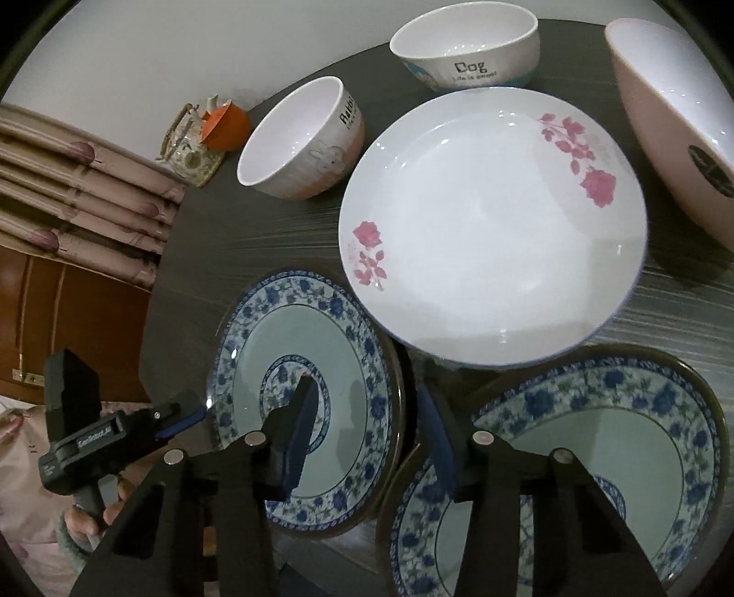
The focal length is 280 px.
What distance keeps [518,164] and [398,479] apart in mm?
182

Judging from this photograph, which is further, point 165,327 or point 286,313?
point 165,327

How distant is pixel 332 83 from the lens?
0.17 m

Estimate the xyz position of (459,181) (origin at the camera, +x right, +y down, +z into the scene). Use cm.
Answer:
(5.7, -7.8, 15.1)

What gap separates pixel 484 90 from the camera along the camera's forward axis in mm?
127

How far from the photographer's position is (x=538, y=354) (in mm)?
94

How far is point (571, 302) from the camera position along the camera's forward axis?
4.05 inches

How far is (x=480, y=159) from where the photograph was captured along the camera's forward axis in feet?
0.47

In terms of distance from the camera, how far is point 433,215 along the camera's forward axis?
0.16 metres

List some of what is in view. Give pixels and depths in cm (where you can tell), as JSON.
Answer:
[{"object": "orange cup", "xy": [225, 124], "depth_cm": 31.9}, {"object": "pink bowl", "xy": [675, 138]}, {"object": "brown wooden chair", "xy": [69, 322]}, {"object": "blue-floral plate", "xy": [303, 349], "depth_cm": 19.1}, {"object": "teapot", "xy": [193, 156], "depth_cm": 37.1}, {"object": "rabbit bowl", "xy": [303, 138]}]

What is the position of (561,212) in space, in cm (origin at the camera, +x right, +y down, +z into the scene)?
(10.3, -5.2, 11.6)

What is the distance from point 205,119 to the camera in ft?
1.04

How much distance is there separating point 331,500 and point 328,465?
24mm

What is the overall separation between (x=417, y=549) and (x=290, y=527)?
0.297ft

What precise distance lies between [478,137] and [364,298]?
12.5cm

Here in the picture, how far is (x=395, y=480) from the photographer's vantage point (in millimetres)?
119

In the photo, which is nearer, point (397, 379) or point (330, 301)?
point (397, 379)

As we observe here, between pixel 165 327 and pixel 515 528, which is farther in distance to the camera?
pixel 165 327
